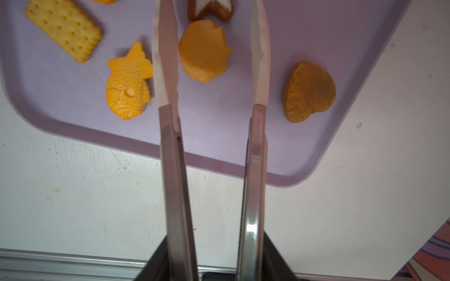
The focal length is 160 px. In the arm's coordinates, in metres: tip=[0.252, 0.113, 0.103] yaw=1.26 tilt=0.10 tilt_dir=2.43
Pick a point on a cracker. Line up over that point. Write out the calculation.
Cracker: pixel (57, 16)
Spot straight below the gripper: (216, 154)
Gap right in the picture ≈ -0.129 m
Gap up in the picture ≈ 0.123 m
Picture right, in the arm's axes = (cos(yaw), sin(yaw)) = (cos(1.26), sin(1.26)) = (0.306, 0.952)
Picture up, in the arm's axes = (-sin(yaw), cos(yaw)) = (-0.952, 0.306)
Move = gap right * picture right + gap up * picture up = -0.129 * (0.306, 0.952) + 0.123 * (-0.952, 0.306) = (-0.157, -0.085) m
Target = tip + move = (0.252, 0.113) + (-0.157, -0.085) = (0.095, 0.028) m
Distance to move = sqrt((-0.157)^2 + (-0.085)^2) = 0.179 m
Already lined up (within 0.02 m)? 0.179 >= 0.02, so no
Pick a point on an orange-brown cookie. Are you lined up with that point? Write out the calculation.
Orange-brown cookie: pixel (310, 92)
Spot straight below the gripper: (216, 154)
Gap right in the picture ≈ 0.091 m
Gap up in the picture ≈ 0.068 m
Picture right, in the arm's axes = (cos(yaw), sin(yaw)) = (cos(1.26), sin(1.26)) = (0.306, 0.952)
Picture up, in the arm's axes = (-sin(yaw), cos(yaw)) = (-0.952, 0.306)
Move = gap right * picture right + gap up * picture up = 0.091 * (0.306, 0.952) + 0.068 * (-0.952, 0.306) = (-0.037, 0.107) m
Target = tip + move = (0.252, 0.113) + (-0.037, 0.107) = (0.215, 0.220) m
Distance to move = sqrt((-0.037)^2 + 0.107^2) = 0.113 m
Lined up (within 0.02 m)? 0.113 >= 0.02, so no
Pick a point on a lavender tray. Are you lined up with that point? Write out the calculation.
Lavender tray: pixel (336, 34)
Spot straight below the gripper: (216, 154)
Gap right in the picture ≈ 0.111 m
Gap up in the picture ≈ 0.115 m
Picture right, in the arm's axes = (cos(yaw), sin(yaw)) = (cos(1.26), sin(1.26)) = (0.306, 0.952)
Picture up, in the arm's axes = (-sin(yaw), cos(yaw)) = (-0.952, 0.306)
Move = gap right * picture right + gap up * picture up = 0.111 * (0.306, 0.952) + 0.115 * (-0.952, 0.306) = (-0.076, 0.141) m
Target = tip + move = (0.252, 0.113) + (-0.076, 0.141) = (0.176, 0.254) m
Distance to move = sqrt((-0.076)^2 + 0.141^2) = 0.160 m
Lined up (within 0.02 m)? 0.160 >= 0.02, so no
